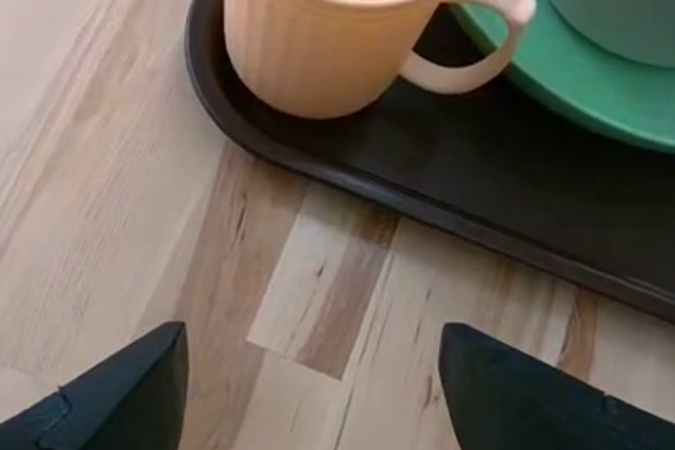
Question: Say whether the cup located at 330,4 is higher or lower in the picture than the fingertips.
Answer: In the picture, the cup located at 330,4 appears higher than the fingertips.

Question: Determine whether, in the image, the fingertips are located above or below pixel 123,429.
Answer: The fingertips appear above pixel 123,429 in the image.

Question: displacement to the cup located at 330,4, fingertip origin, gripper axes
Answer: Your fingertips get to the cup located at 330,4 if you move the hand 0.8 centimeters to the right, 7.1 centimeters up and 9.8 centimeters forward.

